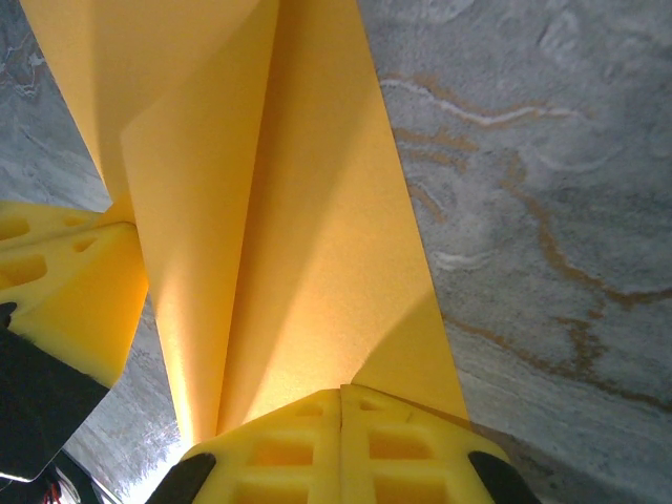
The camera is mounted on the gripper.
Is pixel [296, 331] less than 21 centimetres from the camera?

Yes

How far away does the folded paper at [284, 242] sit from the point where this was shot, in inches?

I'd estimate 3.3 inches.

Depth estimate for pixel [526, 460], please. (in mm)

70 millimetres, roughly.

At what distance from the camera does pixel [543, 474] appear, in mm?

That's 69 millimetres.

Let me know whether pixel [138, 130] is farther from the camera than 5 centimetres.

Yes

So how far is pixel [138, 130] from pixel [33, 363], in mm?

Roughly 60 millimetres.

